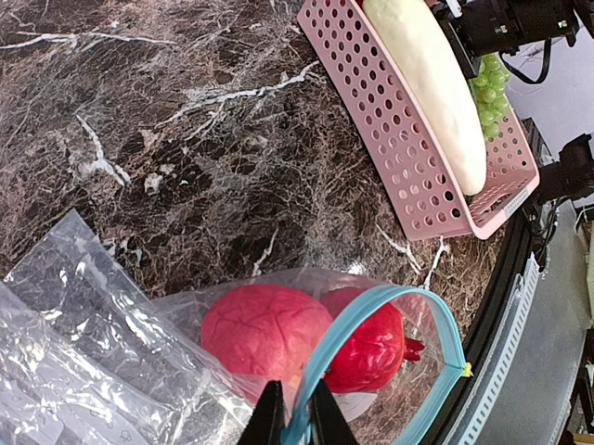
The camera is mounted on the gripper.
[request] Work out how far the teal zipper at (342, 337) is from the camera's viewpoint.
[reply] 3.7 inches.
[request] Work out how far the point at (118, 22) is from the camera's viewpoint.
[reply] 8.6 inches.
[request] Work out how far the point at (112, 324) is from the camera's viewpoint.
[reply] 7.0 inches.
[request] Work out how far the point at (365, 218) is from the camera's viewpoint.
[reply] 11.0 inches.
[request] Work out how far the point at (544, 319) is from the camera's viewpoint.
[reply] 16.0 inches.
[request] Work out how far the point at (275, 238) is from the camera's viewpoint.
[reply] 9.4 inches.
